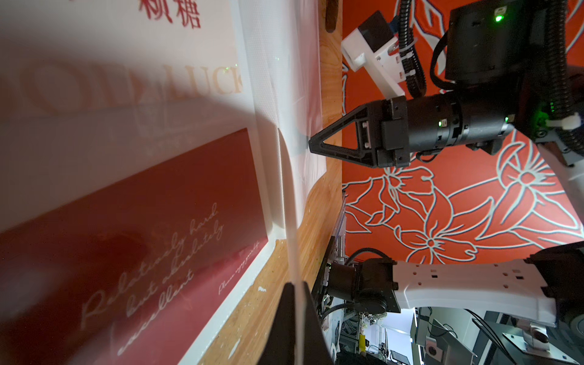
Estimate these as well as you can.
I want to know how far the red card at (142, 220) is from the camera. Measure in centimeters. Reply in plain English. The red card at (142, 220) is at a depth of 8.3 centimeters.
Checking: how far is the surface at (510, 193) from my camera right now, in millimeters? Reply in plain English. The estimated depth of the surface at (510, 193) from the camera is 532 millimeters.
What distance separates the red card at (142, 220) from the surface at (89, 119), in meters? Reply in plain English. The straight-line distance between the red card at (142, 220) and the surface at (89, 119) is 0.038 meters.
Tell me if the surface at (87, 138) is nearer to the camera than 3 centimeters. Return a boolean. False
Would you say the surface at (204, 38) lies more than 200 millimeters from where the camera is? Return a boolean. False
